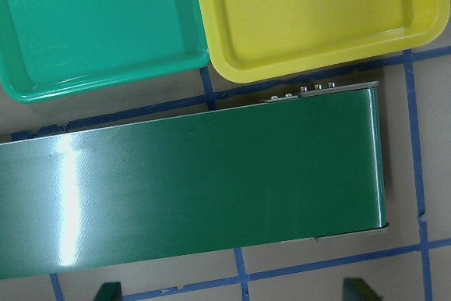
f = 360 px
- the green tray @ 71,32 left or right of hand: left
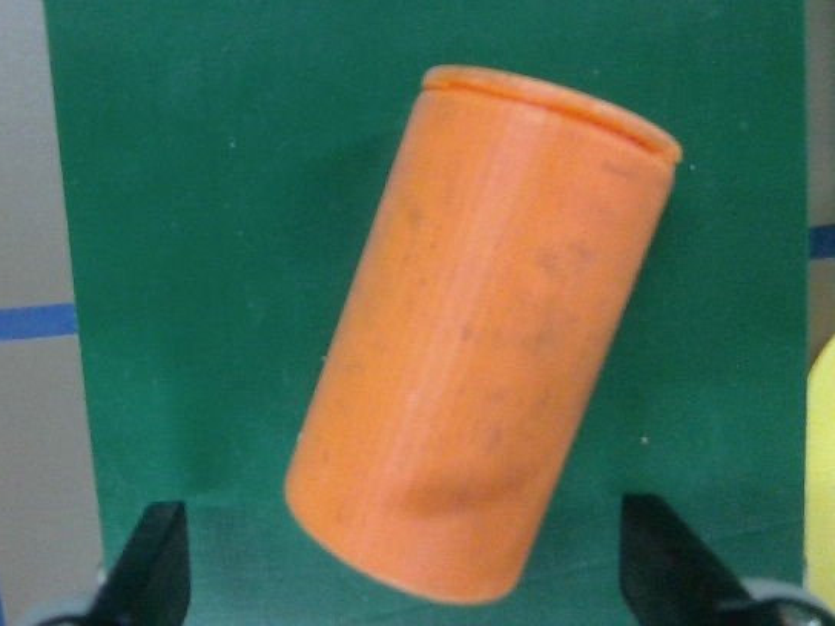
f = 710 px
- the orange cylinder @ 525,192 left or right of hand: right
